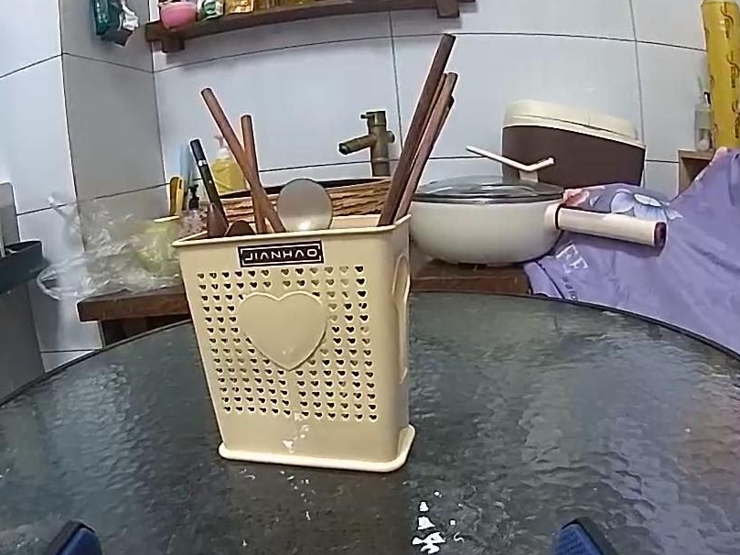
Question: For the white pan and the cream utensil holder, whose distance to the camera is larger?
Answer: My answer is the white pan.

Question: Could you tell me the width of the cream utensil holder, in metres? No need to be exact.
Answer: Looks like 0.13 m.

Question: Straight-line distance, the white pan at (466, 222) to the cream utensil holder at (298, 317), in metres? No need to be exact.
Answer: I get 0.58 m.

